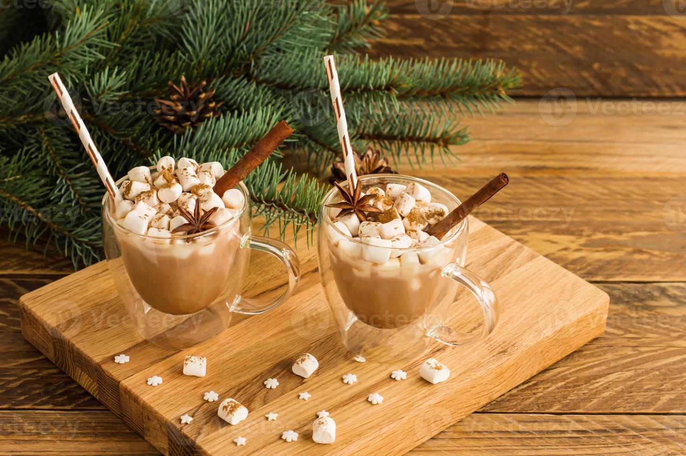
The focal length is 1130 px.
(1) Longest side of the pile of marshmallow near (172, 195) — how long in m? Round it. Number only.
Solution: 0.08
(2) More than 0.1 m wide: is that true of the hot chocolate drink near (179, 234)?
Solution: no
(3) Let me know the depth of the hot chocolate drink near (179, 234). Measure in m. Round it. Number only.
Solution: 0.66
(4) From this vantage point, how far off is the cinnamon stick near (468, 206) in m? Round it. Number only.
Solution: 0.67
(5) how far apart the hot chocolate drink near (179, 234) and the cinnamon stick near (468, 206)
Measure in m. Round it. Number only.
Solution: 0.17
